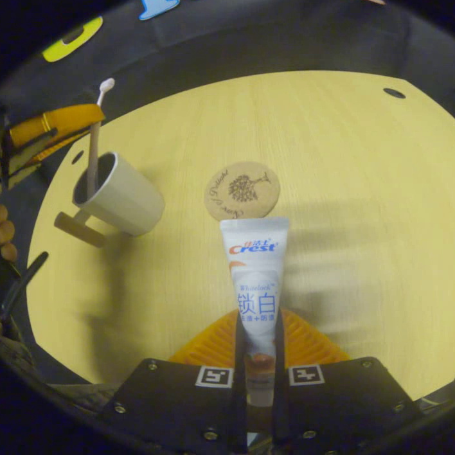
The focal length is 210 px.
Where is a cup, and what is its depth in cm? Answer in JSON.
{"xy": [124, 203], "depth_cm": 18.9}
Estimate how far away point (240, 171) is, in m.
0.26
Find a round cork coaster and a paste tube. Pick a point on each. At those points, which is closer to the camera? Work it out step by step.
Round cork coaster: pixel (241, 190), depth ≈ 24.4 cm
Paste tube: pixel (253, 235), depth ≈ 12.0 cm
Compare the depths: 12.0 < 24.4
Closer to the camera: paste tube
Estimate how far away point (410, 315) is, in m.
0.16
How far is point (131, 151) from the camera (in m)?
0.35
